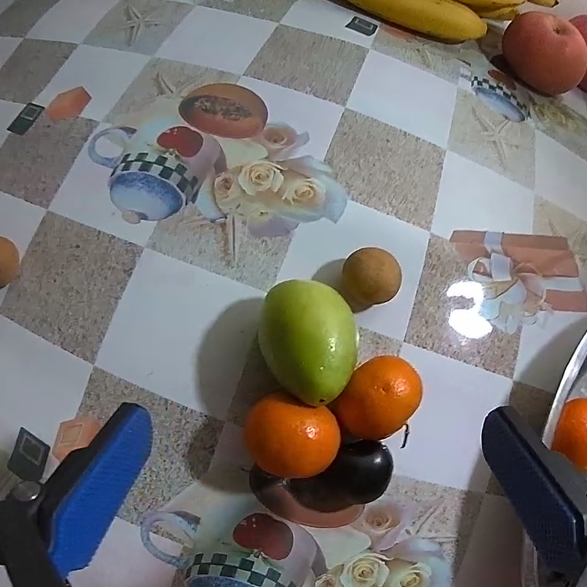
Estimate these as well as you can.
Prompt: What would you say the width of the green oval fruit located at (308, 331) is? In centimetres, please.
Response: About 3.8cm across.

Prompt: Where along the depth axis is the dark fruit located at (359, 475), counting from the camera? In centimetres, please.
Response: I'd say 14.8cm.

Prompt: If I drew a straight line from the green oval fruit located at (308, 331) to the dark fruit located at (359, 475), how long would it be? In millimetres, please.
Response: It comes to 63mm.

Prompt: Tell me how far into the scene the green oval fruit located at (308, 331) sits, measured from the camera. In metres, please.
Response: Estimated at 0.144m.

